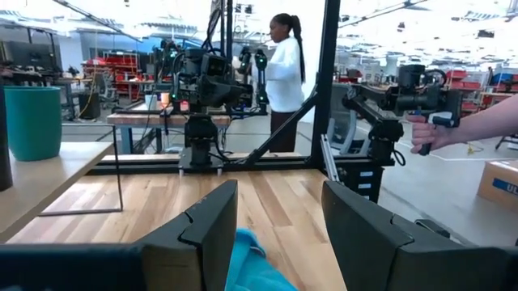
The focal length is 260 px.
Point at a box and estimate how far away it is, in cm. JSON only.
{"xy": [498, 181], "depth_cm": 252.8}
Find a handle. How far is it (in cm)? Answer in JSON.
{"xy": [426, 146], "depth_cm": 63.0}
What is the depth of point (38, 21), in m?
4.309
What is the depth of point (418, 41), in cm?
445.8
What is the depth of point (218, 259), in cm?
7.7
